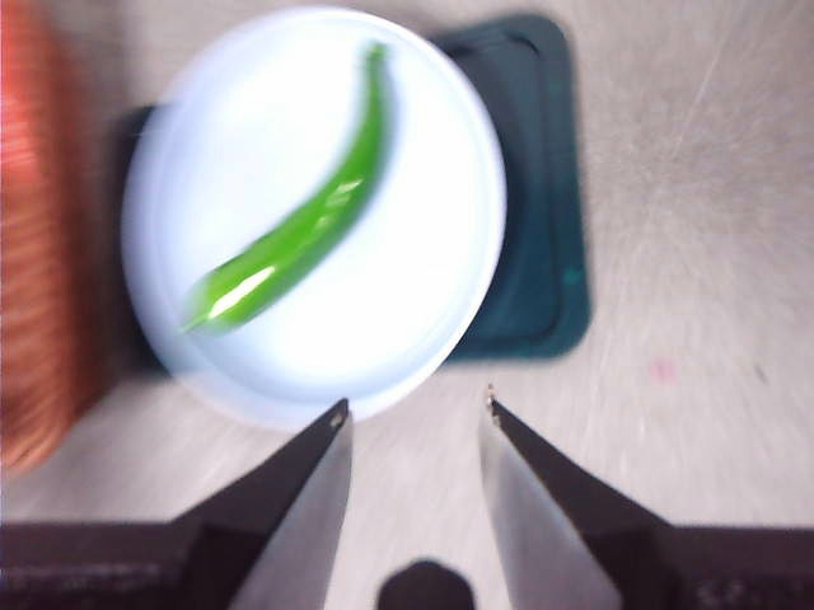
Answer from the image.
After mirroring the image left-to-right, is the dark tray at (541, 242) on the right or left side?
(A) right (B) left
B
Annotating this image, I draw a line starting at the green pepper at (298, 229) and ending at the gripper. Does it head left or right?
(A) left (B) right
B
